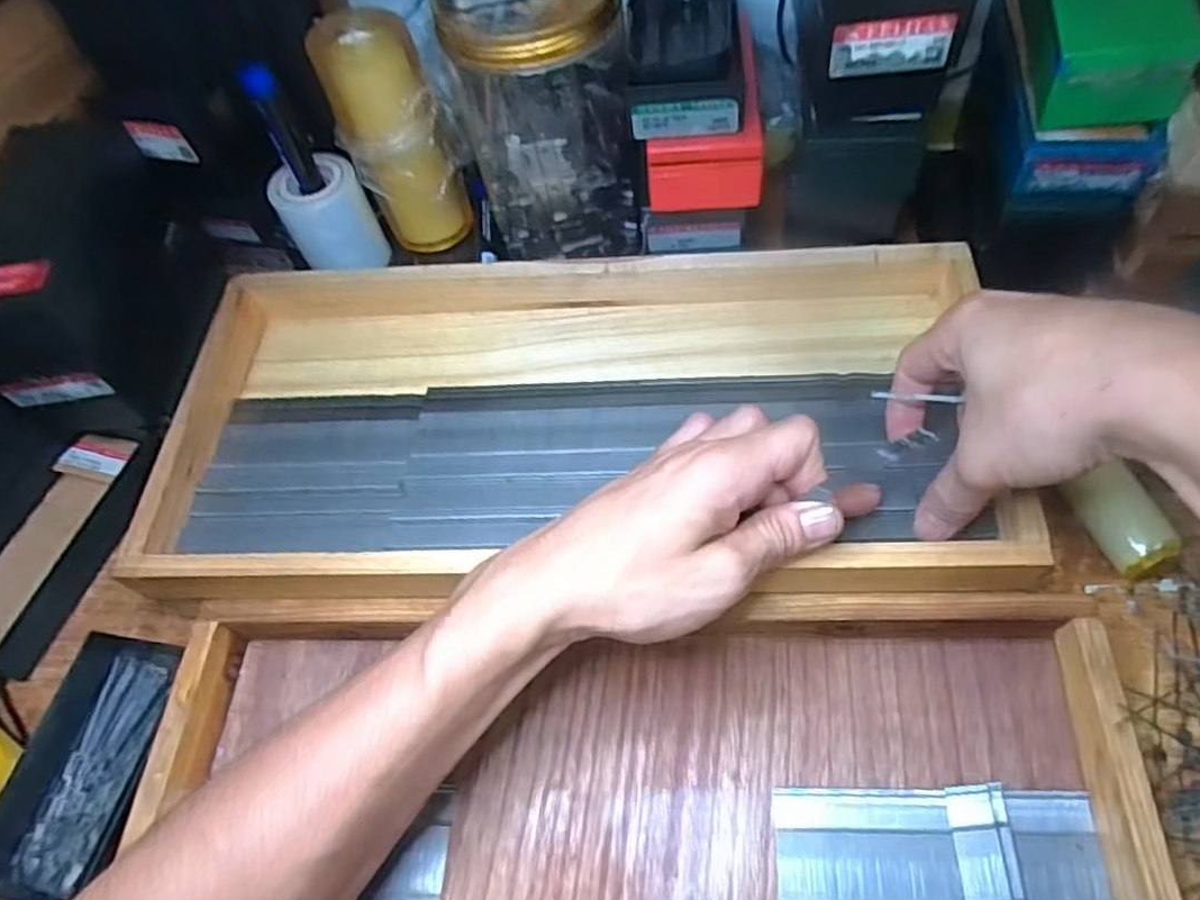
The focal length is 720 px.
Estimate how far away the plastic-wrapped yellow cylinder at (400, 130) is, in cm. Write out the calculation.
Endpoints: (343, 8), (442, 253)
Real span ~ 16.2 cm
Span in pixels = sqrt((442 - 343)**2 + (253 - 8)**2) = 264 px
Depth = focal length * real span / span in pixels = 720 * 16.2 / 264 = 44.2 cm
